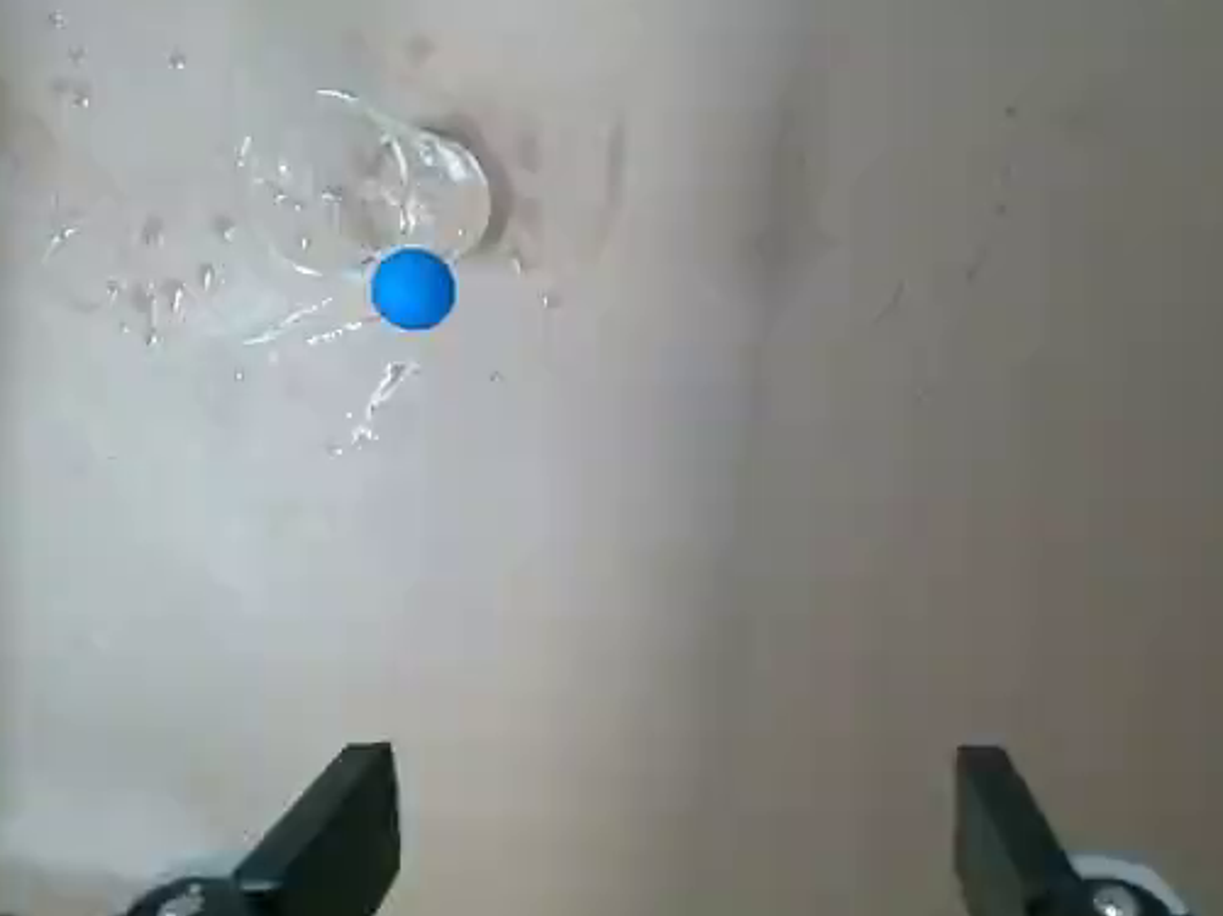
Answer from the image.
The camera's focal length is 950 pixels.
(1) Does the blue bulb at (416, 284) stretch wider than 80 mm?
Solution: No
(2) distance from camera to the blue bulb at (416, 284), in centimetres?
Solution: Around 39.6 cm
